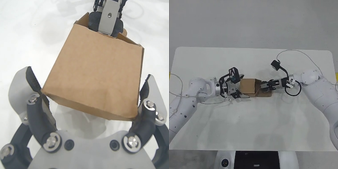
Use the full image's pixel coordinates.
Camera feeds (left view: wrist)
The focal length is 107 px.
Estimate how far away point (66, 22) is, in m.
0.22
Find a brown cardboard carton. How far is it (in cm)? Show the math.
Position in the image: (99, 55)
Edge pixels: (57, 56), (139, 88)
Apparent size = √((139 - 57)² + (88 - 56)²) = 88 px
Physical size ≈ 8.6 cm
Depth = focal length · physical size / apparent size = 107 · 8.6 / 88 = 10.5 cm
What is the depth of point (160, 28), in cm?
25.9
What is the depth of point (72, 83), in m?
0.10
